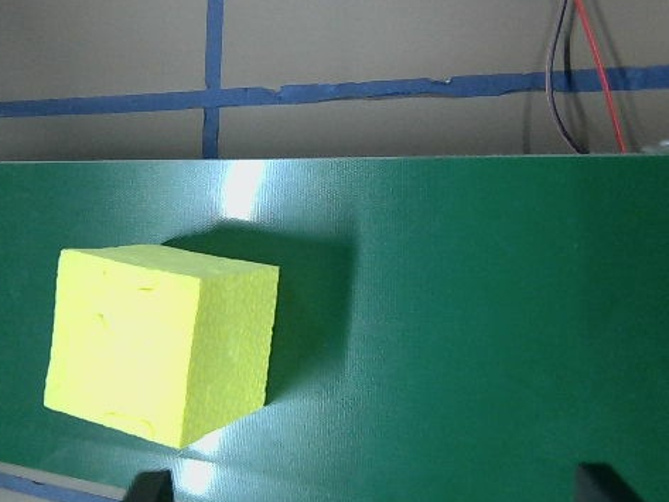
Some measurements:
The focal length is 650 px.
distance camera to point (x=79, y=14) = 388mm.
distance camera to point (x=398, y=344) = 252mm.
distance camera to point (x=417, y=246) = 249mm.
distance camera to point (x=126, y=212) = 297mm.
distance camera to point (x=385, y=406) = 253mm.
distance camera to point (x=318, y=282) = 264mm.
